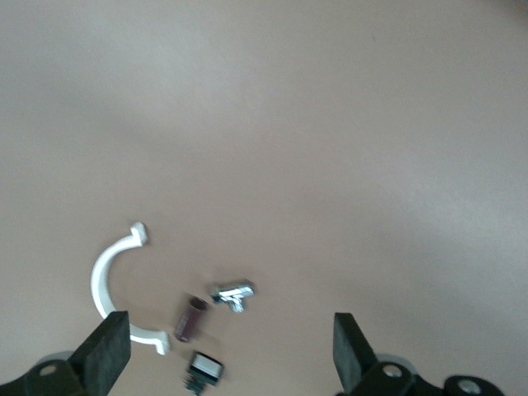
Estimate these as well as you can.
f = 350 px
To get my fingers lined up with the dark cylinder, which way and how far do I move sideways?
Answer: Left: 85 millimetres.
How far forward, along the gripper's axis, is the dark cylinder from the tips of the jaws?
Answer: 327 millimetres.
